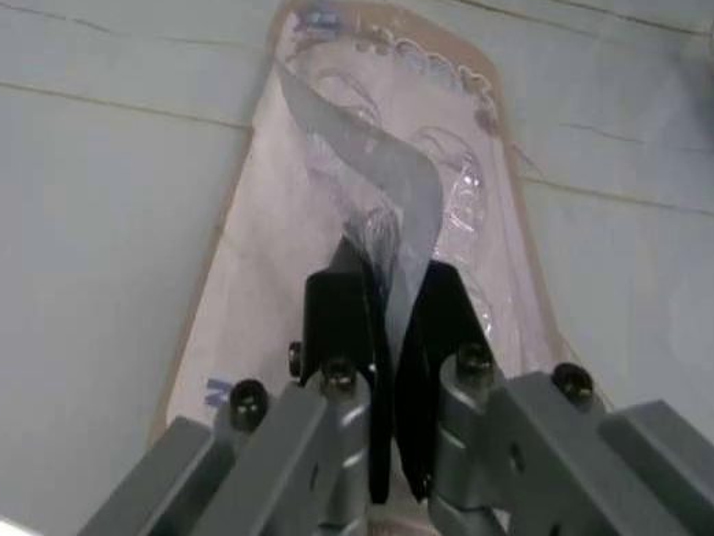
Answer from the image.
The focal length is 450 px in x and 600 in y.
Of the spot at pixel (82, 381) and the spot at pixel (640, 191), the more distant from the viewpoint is the spot at pixel (640, 191).
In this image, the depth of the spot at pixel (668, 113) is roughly 24 centimetres.
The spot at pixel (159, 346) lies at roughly 12 centimetres from the camera.
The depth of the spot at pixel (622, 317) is 16 centimetres.
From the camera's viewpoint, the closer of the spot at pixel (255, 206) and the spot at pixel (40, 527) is the spot at pixel (40, 527).
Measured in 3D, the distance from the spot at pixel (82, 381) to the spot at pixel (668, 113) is 28 centimetres.
